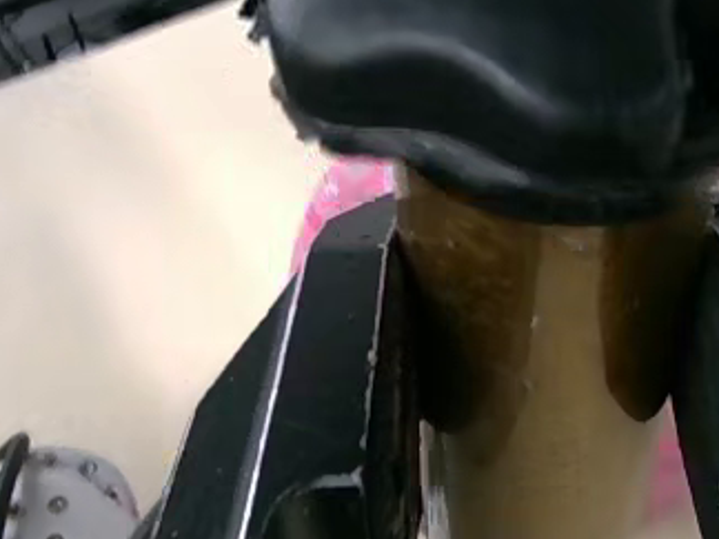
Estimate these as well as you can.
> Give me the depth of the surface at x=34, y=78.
72.2 cm
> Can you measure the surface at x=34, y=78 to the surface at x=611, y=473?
72.1 cm
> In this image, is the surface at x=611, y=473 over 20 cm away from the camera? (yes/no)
no
